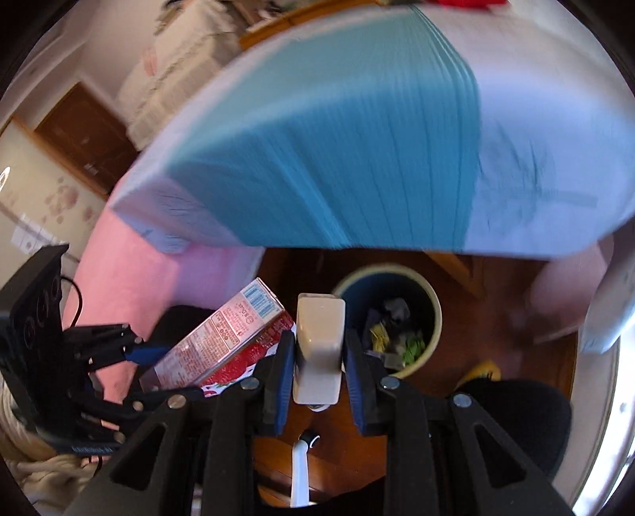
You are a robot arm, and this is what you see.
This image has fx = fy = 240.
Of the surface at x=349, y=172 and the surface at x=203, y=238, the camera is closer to the surface at x=349, y=172.
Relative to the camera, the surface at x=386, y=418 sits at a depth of 64 mm.
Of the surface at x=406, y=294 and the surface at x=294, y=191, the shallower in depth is the surface at x=294, y=191.
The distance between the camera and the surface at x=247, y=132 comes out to 124 mm.
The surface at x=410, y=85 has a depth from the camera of 79 mm.
